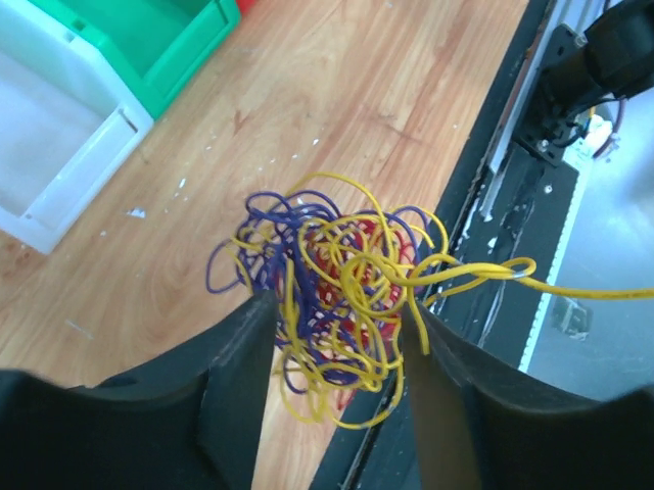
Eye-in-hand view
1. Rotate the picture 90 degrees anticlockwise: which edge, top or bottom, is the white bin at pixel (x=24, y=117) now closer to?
bottom
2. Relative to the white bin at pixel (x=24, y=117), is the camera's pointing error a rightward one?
yes
